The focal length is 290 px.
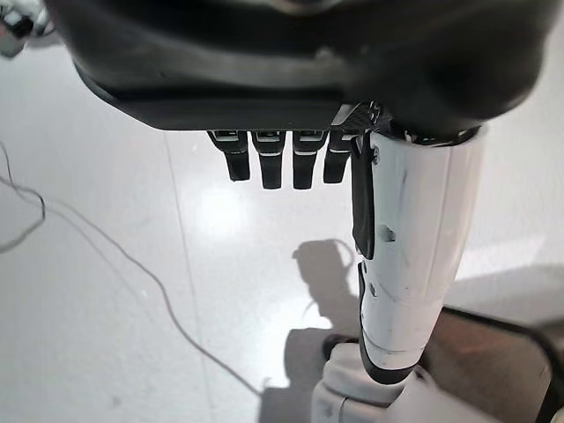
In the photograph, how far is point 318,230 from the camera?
0.585 meters

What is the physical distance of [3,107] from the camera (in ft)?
2.788

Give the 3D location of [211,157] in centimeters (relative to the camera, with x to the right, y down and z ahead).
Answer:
(-18.3, -12.0, 67.4)

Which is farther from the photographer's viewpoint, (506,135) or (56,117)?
(56,117)

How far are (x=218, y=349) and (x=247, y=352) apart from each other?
58 millimetres

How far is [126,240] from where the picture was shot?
0.653 meters

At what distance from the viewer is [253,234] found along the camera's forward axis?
605 millimetres

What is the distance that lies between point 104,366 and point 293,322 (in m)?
0.400

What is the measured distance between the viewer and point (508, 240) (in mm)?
520

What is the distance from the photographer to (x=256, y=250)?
595mm

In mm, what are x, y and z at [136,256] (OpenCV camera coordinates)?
(-341, 107, 637)

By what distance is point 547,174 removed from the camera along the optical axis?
0.536m

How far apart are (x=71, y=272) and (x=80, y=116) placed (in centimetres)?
42.4

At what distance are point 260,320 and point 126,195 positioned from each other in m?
0.437

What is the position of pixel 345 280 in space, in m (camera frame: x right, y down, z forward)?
(0.107, 0.140, 0.550)

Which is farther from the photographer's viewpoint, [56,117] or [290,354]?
[56,117]

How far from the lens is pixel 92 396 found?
569 millimetres

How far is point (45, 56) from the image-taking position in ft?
2.882

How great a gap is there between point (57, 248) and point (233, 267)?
44.2cm

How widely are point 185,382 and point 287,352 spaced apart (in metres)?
0.205
